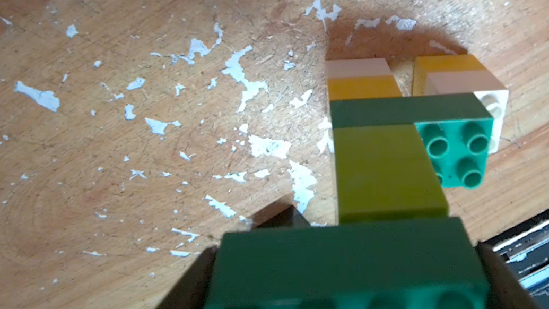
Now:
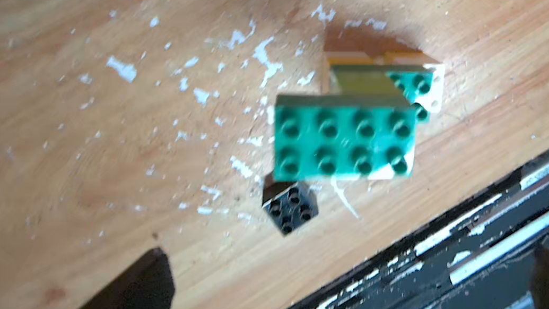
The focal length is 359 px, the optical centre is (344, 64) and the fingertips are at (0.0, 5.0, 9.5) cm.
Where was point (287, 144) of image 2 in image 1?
out of view
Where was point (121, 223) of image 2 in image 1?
[77, 270]
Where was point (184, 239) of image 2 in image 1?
[160, 282]
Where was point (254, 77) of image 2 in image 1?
[227, 100]
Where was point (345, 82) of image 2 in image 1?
[353, 145]
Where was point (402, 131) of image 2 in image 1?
out of view
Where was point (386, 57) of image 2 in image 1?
[416, 69]
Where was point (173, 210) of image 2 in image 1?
[141, 254]
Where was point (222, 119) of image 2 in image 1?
[189, 153]
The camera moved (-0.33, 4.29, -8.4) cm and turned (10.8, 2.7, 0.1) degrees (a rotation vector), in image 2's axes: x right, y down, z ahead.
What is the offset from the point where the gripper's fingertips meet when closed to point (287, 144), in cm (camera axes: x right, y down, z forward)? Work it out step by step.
Same point in image 1: out of view, so can't triangulate
Estimated depth: about 15.3 cm
Right of the camera: about -2.5 cm
Down from the camera: about 3.2 cm
Offset = (right, down, depth) - fingertips = (-2.5, 3.2, 15.3) - (0.0, 5.0, 9.5) = (-2.5, -1.8, 5.8) cm
Between the fingers? no
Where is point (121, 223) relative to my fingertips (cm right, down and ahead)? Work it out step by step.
Same point in image 1: (77, 270)
Lens distortion: small
Without the rotation = (77, 270) rotated by (-10.8, -2.7, -0.1) degrees = (8, 385)
Disparity in y = 385 - 223 = 162 px
Pixels from centre = 385 - 64 = 321 px
Depth = (focal length * move down - pixels from centre * move ahead) / disparity = (359 * 4.29 - 321 * (-8.4)) / 162 = (1540.11 - (-2696.4)) / 162 = 4236.51 / 162 = 26.2 cm
Right of the camera: about -16.4 cm
Down from the camera: about 10.9 cm
Offset = (right, down, depth) - fingertips = (-16.4, 10.9, 26.2) - (0.0, 5.0, 9.5) = (-16.4, 5.9, 16.7) cm
Between the fingers? no
